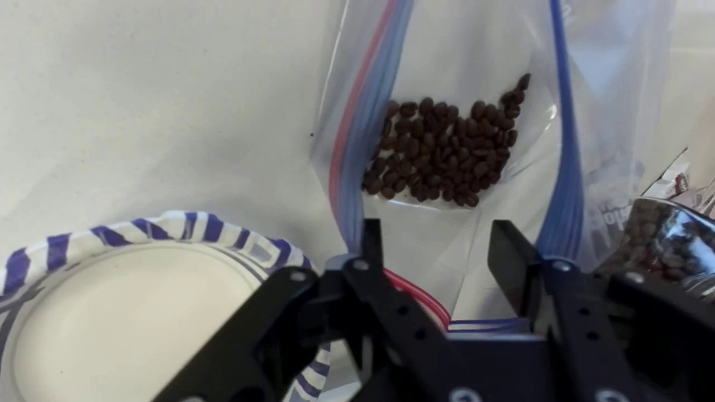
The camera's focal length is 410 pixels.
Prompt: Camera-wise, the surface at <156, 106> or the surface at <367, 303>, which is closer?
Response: the surface at <367, 303>

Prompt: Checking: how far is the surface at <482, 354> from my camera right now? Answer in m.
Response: 0.090 meters

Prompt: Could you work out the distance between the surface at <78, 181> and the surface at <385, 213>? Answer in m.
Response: 0.141 meters

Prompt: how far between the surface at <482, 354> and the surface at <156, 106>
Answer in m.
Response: 0.141 meters

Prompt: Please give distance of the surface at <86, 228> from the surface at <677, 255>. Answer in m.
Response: 0.282 meters

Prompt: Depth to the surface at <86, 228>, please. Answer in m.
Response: 0.159 meters

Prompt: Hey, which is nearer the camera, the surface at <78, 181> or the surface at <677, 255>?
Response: the surface at <78, 181>

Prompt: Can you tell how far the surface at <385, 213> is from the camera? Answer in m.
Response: 0.228 meters

